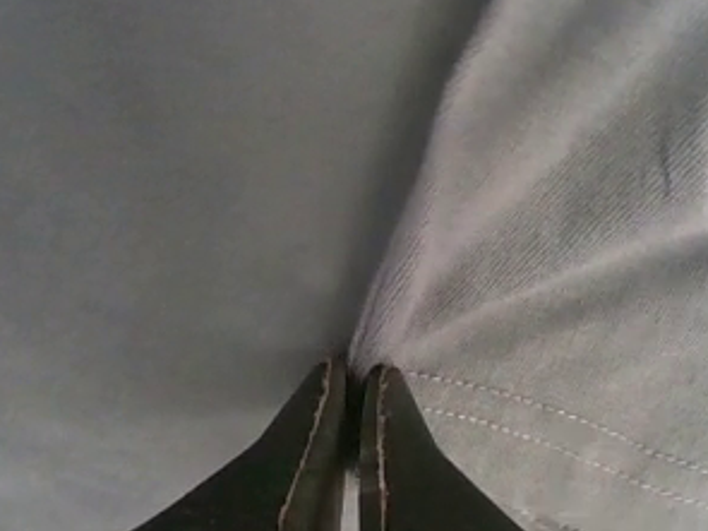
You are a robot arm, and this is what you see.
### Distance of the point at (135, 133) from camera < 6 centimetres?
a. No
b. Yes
a.

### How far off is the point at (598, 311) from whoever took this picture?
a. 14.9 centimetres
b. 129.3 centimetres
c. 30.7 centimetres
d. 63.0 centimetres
a.

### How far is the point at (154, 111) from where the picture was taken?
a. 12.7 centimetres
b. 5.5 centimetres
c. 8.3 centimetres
a.

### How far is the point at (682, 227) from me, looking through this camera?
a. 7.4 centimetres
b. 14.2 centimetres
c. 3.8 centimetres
b.

